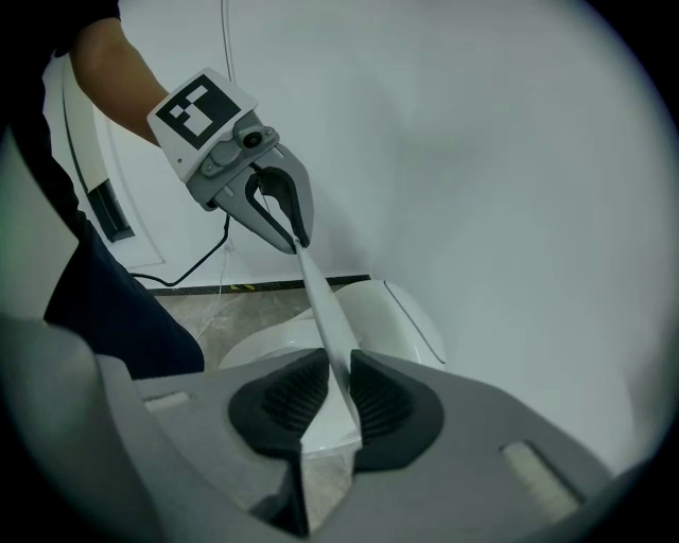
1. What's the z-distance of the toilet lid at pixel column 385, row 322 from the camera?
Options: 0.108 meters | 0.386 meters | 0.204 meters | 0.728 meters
0.386 meters
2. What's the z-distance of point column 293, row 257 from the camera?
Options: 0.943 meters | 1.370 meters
0.943 meters
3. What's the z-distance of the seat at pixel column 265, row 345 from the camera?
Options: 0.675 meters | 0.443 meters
0.443 meters
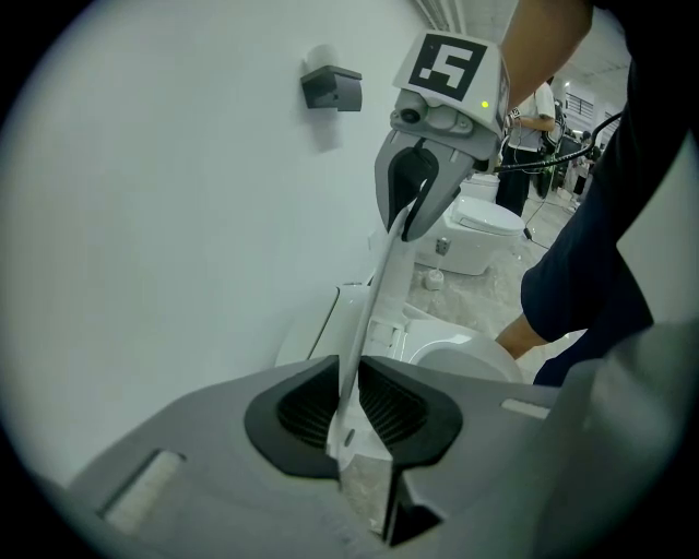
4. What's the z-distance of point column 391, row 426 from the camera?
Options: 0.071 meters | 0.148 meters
0.071 meters
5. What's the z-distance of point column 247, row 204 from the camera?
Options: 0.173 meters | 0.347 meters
0.347 meters
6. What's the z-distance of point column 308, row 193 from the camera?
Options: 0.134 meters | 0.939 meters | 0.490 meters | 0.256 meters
0.490 meters
